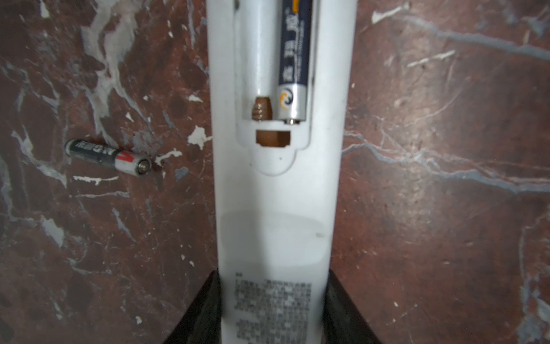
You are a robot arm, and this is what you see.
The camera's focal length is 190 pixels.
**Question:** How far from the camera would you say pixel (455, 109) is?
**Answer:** Its depth is about 0.071 metres.

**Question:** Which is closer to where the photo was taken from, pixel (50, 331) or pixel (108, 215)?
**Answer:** Pixel (108, 215), I think.

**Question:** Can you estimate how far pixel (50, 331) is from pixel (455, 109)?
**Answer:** Best guess: 0.292 metres.

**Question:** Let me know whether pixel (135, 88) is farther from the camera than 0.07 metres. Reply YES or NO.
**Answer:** YES.

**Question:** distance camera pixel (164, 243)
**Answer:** About 0.111 metres.

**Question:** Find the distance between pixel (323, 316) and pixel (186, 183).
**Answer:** approx 0.088 metres

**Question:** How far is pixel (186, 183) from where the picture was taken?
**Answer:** The depth is 0.100 metres.

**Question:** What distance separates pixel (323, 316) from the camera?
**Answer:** 0.086 metres.

